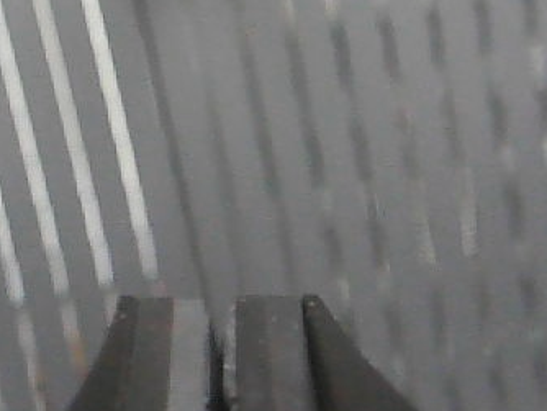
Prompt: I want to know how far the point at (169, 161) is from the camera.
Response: 0.274 m

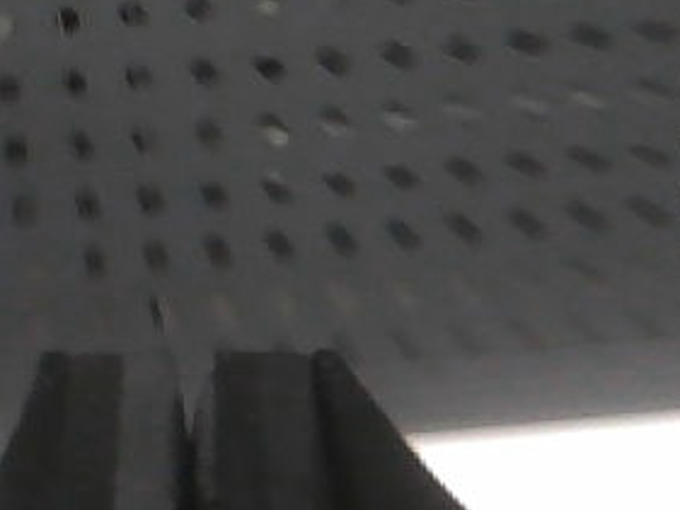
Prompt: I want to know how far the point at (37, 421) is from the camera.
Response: 0.099 m

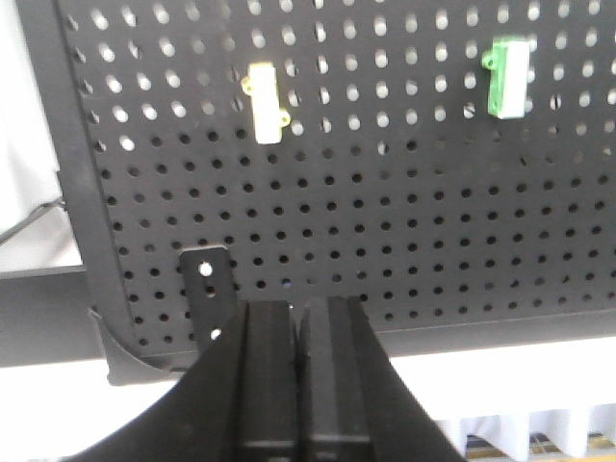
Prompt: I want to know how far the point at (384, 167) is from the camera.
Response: 0.275 m

